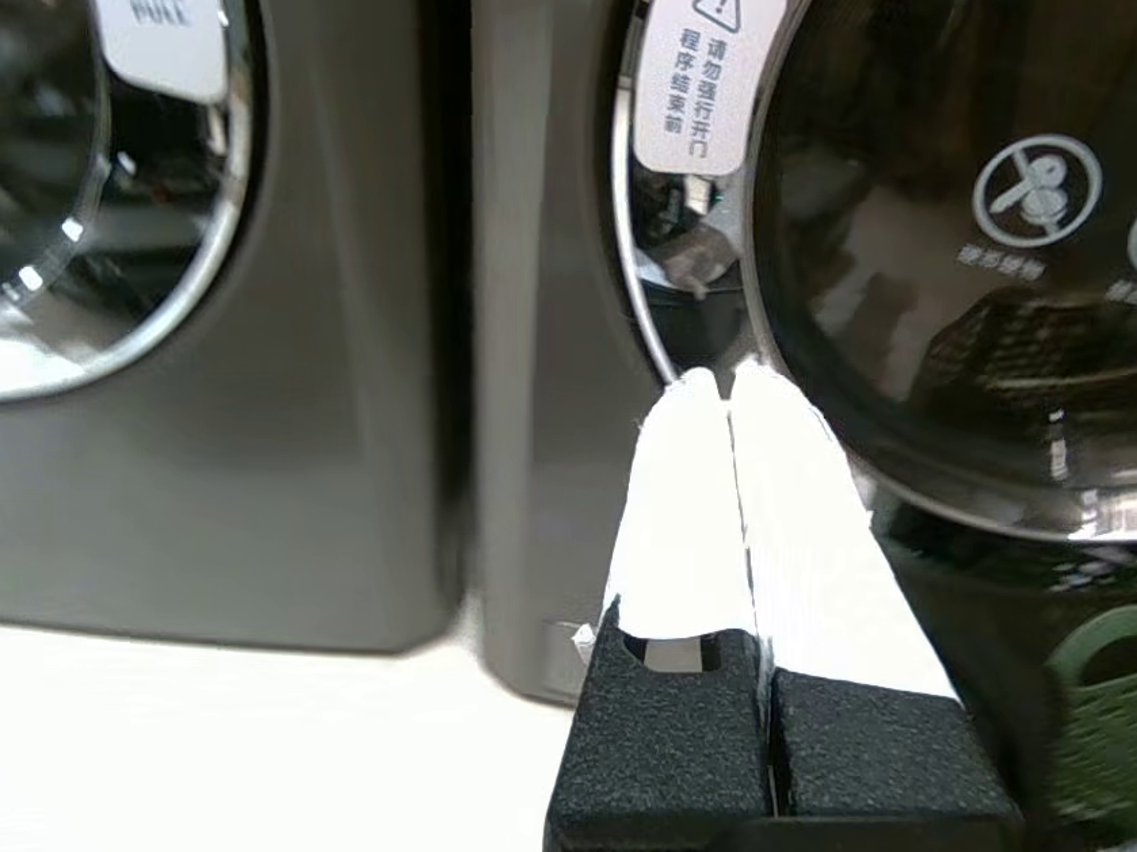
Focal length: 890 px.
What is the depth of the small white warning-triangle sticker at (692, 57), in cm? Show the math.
Actual span ~ 5.1 cm
Opposite edges: (642, 43), (759, 76)
Span in the image = sqrt((759 - 642)**2 + (76 - 43)**2) = 122 px
Depth = focal length * actual span / span in the image = 890 * 5.1 / 122 = 37.2 cm
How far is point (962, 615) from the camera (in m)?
0.505
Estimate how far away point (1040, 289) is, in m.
0.432
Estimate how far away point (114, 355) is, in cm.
52.3
